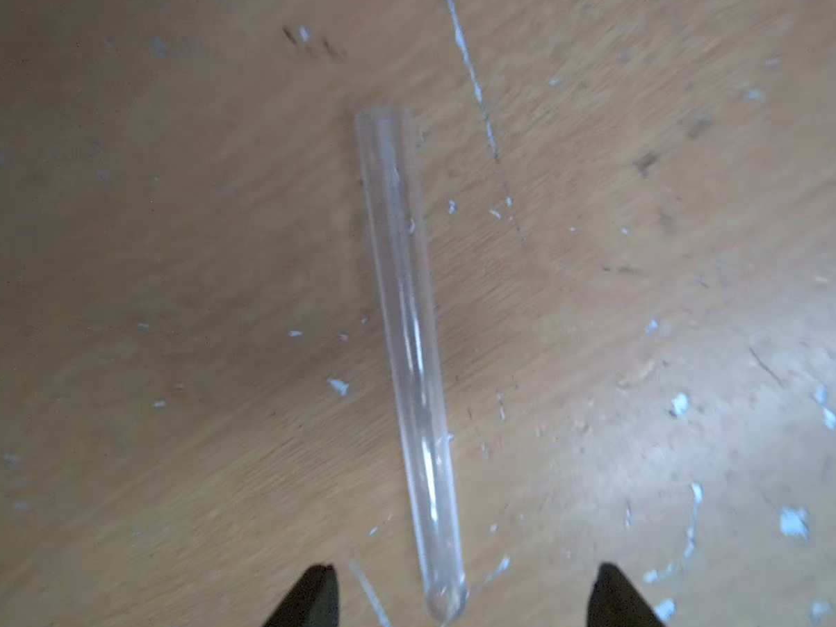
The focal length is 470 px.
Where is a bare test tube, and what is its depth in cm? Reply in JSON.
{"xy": [384, 130], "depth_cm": 12.9}
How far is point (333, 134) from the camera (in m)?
0.13
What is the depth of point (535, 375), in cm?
14.2
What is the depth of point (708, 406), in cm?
14.0
